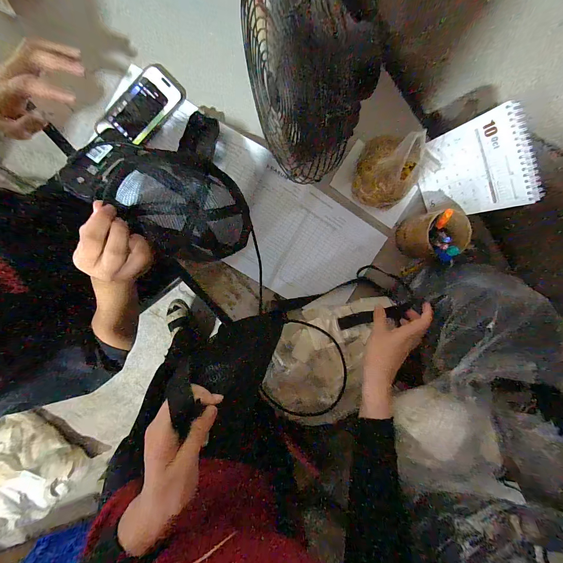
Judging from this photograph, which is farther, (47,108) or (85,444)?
(85,444)

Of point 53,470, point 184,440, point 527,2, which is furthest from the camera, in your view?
point 53,470

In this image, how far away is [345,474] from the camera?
1.437 ft

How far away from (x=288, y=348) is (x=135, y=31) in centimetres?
59.7

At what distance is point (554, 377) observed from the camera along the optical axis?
0.37m

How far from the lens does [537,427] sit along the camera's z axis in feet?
1.30

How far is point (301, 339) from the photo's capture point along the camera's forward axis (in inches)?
20.29

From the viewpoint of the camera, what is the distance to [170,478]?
25.0 cm

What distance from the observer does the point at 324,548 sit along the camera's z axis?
0.39m

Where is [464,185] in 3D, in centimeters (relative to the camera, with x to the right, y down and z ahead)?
(31.2, -16.3, 46.4)

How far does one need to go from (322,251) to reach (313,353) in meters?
0.20

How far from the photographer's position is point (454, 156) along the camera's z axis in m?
0.46

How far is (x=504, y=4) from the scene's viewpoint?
381mm

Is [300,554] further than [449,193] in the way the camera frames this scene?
No

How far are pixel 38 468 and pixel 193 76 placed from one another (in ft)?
4.95

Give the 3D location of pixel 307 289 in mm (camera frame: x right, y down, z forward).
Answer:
(51, 16, 541)

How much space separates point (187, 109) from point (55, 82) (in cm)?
21.7

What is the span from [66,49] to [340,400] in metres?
0.64

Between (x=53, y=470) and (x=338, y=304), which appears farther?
(x=53, y=470)

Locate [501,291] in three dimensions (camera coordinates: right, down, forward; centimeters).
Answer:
(34.8, 1.5, 43.2)

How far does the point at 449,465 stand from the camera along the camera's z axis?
0.39 metres

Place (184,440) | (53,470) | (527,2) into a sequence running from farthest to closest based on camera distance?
(53,470), (527,2), (184,440)
